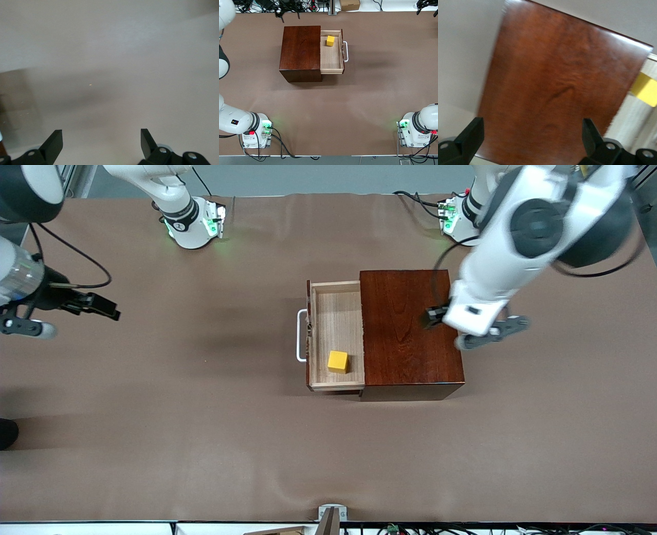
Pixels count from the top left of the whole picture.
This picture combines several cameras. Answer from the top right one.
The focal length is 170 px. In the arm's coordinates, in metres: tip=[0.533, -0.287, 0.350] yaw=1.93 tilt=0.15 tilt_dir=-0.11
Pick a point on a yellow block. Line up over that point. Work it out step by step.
Yellow block: at (649, 90)
Where the gripper would land: (543, 78)
Error right in the picture ≈ 0.216 m
Error up in the picture ≈ -0.039 m
Picture right, in the arm's axes = (cos(yaw), sin(yaw)) = (cos(1.93), sin(1.93)) = (-0.352, 0.936)
Picture up, in the arm's axes = (-sin(yaw), cos(yaw)) = (-0.936, -0.352)
Move = error right * picture right + error up * picture up = 0.216 * (-0.352, 0.936) + (-0.039) * (-0.936, -0.352) = (-0.040, 0.216) m
Goal = tip + move = (0.533, -0.287) + (-0.040, 0.216) = (0.493, -0.071) m
Distance to move = sqrt((-0.040)^2 + 0.216^2) = 0.220 m
Lined up to begin with (within 0.02 m)? 0.220 >= 0.02, so no
